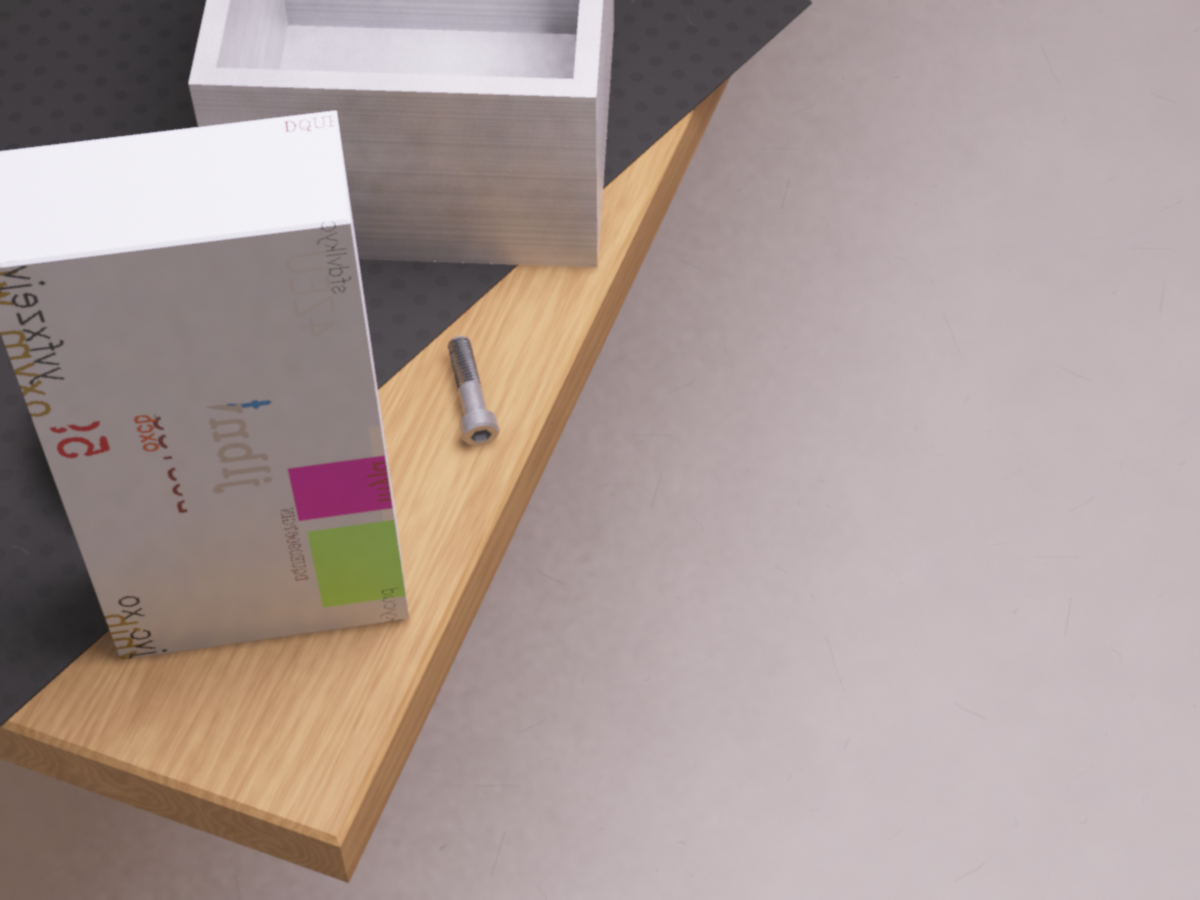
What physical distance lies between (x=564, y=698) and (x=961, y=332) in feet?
1.285

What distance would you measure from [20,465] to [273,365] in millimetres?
179

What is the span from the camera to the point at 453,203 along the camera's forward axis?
729 millimetres

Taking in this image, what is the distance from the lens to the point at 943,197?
1591 mm

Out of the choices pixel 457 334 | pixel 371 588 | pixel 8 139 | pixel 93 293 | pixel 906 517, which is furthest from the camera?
pixel 906 517

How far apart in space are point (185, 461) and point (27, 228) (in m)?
0.091

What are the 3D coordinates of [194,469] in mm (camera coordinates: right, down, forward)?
(-108, 5, 592)

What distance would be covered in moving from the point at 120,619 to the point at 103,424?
95mm

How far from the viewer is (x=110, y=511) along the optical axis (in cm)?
60.2

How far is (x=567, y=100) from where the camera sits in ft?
2.253

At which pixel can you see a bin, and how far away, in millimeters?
(434, 132), 702 millimeters

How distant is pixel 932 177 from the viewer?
1.602 metres

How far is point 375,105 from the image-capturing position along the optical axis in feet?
2.274

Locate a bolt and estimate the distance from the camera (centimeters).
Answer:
(471, 395), 71.0 centimeters

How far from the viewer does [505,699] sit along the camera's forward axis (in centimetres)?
135.8

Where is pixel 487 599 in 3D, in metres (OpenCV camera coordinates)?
(-0.071, 0.094, 1.399)

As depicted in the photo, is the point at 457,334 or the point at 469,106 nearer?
the point at 469,106

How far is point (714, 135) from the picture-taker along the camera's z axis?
1.627 m

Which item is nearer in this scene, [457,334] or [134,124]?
[457,334]
